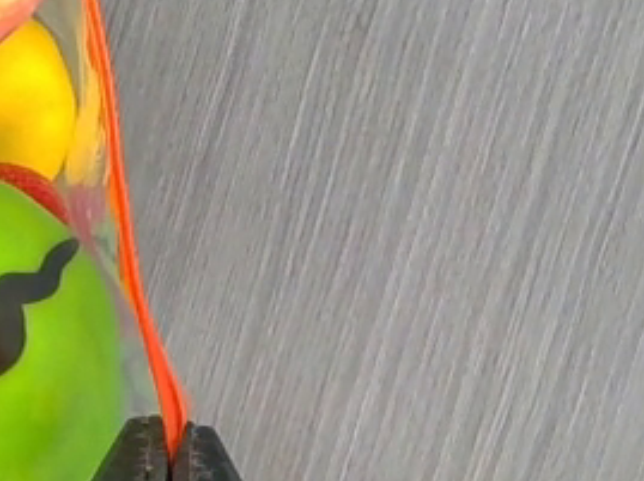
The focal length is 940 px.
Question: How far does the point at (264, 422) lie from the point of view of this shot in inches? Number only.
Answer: 15.3

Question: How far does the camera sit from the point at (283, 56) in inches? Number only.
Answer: 15.2

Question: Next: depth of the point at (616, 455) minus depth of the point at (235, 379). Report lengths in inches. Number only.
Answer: 3.4

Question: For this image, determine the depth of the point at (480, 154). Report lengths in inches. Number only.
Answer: 16.8

